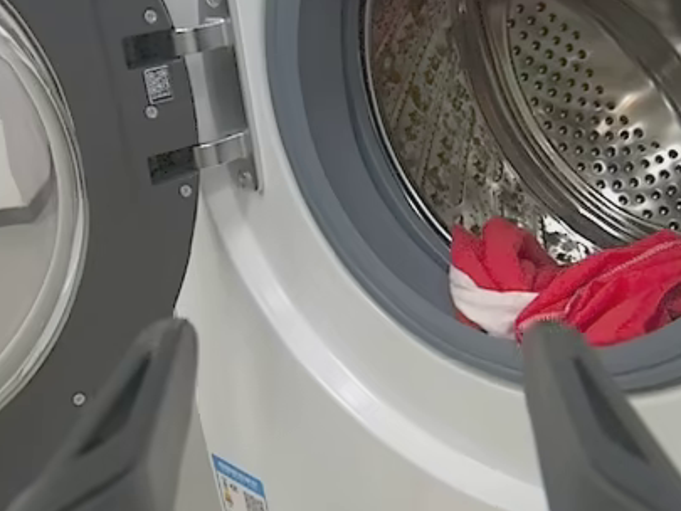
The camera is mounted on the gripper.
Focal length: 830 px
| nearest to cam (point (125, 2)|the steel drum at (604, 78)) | Point (125, 2). |
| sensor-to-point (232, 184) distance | 58 cm. |
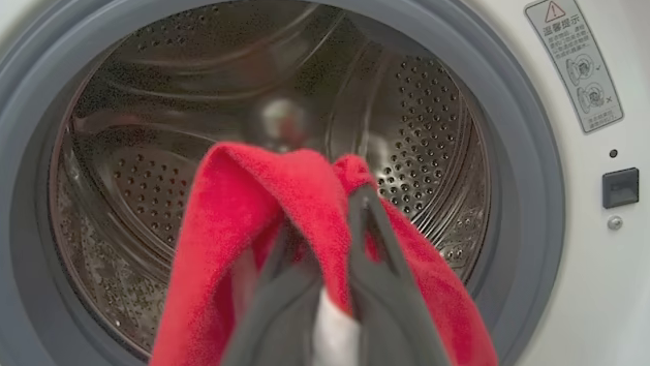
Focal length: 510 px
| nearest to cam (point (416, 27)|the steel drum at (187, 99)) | Point (416, 27). |
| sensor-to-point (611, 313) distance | 32 cm. |
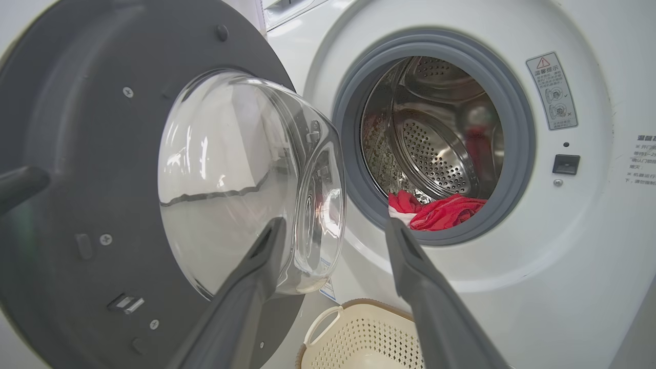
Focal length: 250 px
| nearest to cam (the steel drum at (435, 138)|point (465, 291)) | Point (465, 291). |
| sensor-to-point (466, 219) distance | 41 cm. |
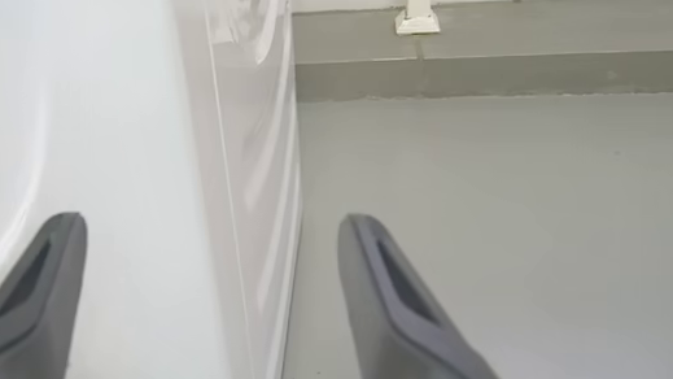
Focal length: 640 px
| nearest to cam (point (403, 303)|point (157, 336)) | Point (403, 303). |
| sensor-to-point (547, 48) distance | 114 cm. |
